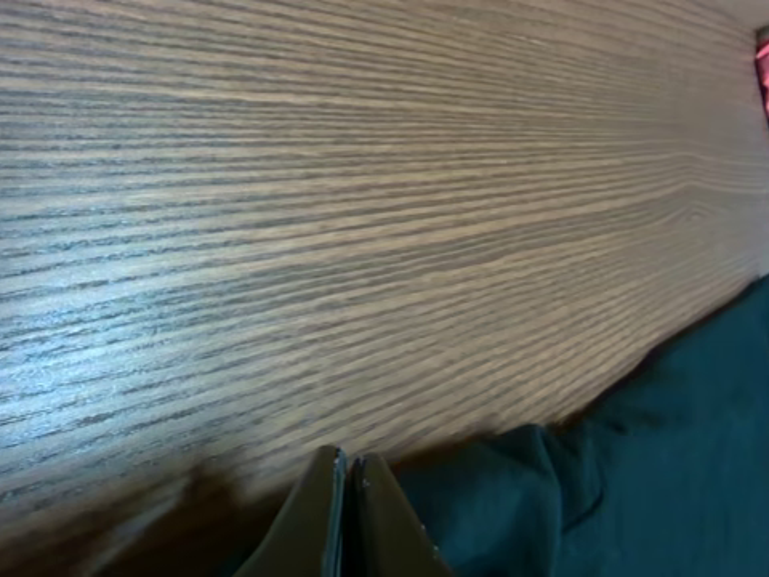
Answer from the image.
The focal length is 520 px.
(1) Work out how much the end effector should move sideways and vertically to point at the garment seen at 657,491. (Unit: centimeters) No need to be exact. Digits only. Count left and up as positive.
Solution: (-15, -12)
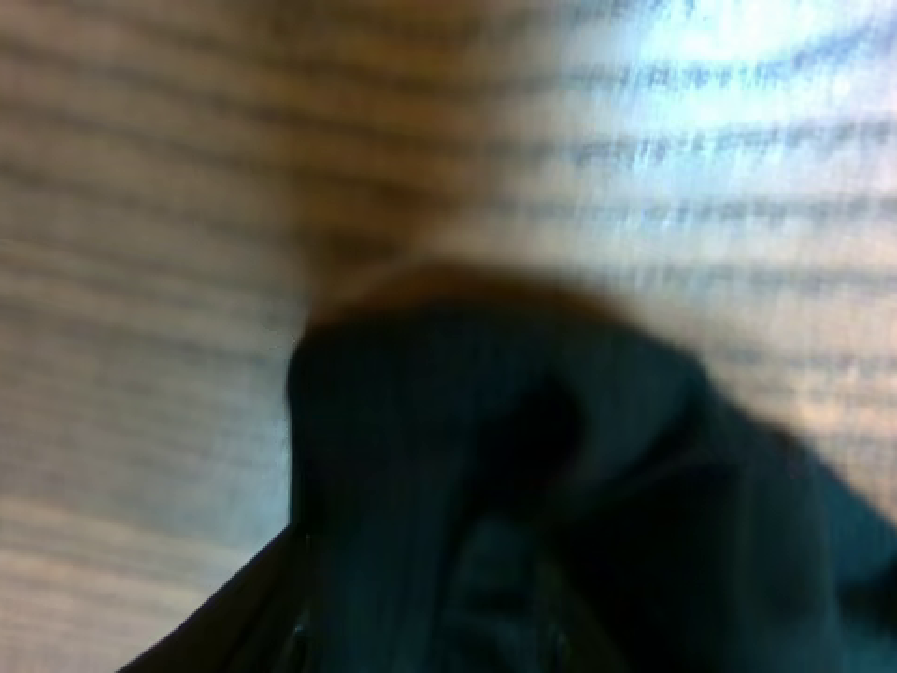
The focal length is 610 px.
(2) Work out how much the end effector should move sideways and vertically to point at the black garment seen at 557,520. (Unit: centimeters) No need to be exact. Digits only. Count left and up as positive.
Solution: (-2, +0)
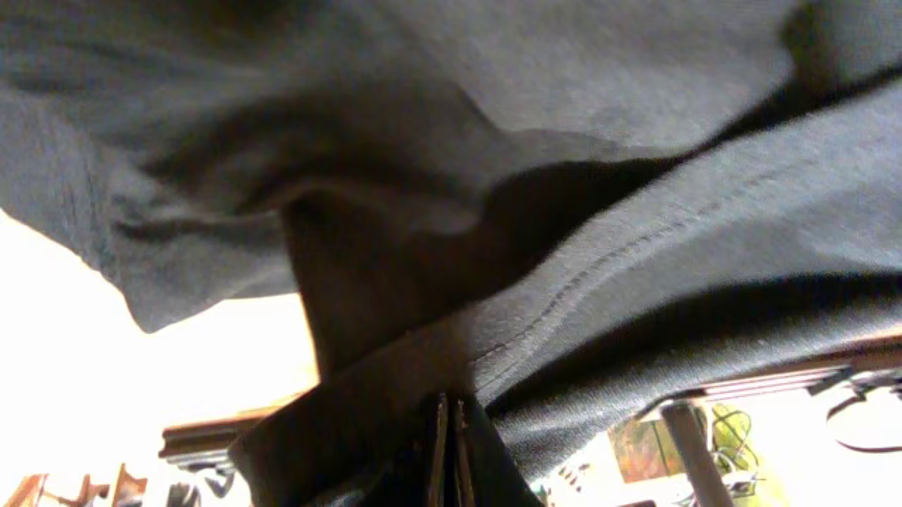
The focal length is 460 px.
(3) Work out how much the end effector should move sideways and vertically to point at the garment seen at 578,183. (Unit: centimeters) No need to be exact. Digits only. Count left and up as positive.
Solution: (-4, +3)
